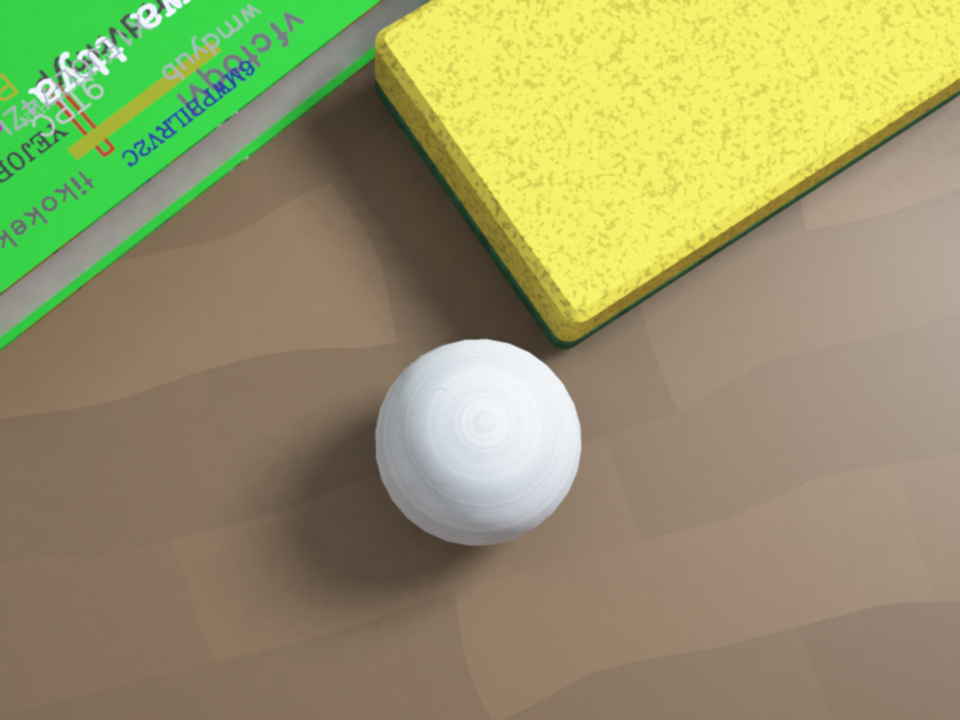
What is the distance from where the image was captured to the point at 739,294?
1.059ft

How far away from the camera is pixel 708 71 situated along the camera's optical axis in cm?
30.7

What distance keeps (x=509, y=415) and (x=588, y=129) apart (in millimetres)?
66

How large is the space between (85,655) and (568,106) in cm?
14.5

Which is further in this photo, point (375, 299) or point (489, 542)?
point (375, 299)

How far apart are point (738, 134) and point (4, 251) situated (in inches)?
5.76

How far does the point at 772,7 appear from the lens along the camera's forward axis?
31.1 cm

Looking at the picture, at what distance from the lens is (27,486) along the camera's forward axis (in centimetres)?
30.3

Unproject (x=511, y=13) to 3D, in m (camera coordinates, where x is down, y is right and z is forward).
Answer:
(-0.071, 0.006, 0.307)

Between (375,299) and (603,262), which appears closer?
(603,262)

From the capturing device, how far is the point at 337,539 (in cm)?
30.5

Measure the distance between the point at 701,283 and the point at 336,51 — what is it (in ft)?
0.30

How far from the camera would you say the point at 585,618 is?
30.4 centimetres

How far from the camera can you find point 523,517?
0.28 metres

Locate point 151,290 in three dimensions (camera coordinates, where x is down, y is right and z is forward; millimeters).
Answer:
(-15, -69, 314)

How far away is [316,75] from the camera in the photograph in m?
0.32

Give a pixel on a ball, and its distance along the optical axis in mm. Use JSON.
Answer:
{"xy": [477, 442], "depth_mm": 271}
